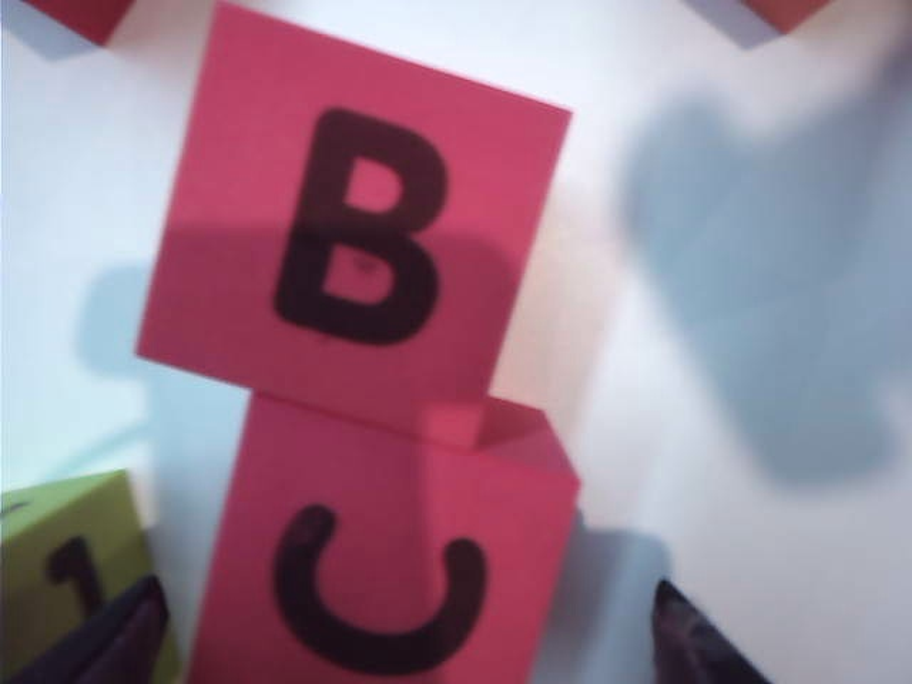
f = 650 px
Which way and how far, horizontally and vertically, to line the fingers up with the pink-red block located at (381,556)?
left by 4 millimetres, up by 5 millimetres

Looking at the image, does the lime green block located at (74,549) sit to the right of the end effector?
nope

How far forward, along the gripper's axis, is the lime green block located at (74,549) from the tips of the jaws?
25 millimetres

